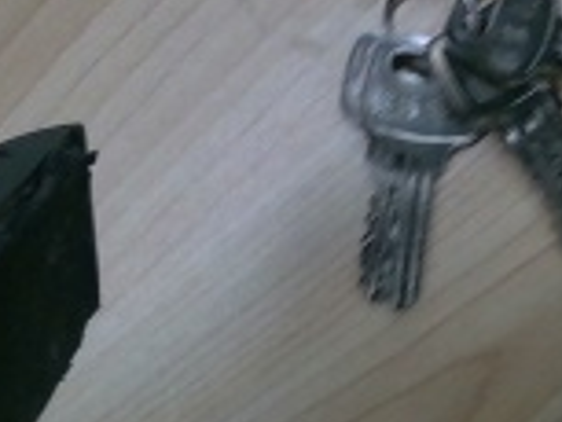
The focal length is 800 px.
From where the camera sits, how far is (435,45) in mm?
155

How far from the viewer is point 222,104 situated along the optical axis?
6.50 inches

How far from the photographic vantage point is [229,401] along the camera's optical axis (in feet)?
0.542

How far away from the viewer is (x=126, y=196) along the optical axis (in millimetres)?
169

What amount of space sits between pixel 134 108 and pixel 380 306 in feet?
0.215

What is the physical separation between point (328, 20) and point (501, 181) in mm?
47

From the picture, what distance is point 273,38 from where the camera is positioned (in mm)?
163

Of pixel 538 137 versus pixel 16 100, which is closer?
pixel 538 137

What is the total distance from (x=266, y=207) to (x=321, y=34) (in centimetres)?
3.7

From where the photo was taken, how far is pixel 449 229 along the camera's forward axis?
15.6 centimetres

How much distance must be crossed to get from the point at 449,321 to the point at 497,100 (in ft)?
0.143

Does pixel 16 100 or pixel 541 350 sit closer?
pixel 541 350

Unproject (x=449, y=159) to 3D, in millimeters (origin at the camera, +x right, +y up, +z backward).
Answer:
(33, 10, -155)

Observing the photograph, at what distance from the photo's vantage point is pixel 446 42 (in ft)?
0.506

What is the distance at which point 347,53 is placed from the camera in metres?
0.160

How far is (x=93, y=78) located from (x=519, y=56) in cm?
8.9

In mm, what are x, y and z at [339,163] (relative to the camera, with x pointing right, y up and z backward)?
(12, 10, -160)

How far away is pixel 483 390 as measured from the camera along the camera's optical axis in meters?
0.155

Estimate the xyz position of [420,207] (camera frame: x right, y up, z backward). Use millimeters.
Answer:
(28, 1, -156)

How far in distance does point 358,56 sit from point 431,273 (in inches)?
1.79
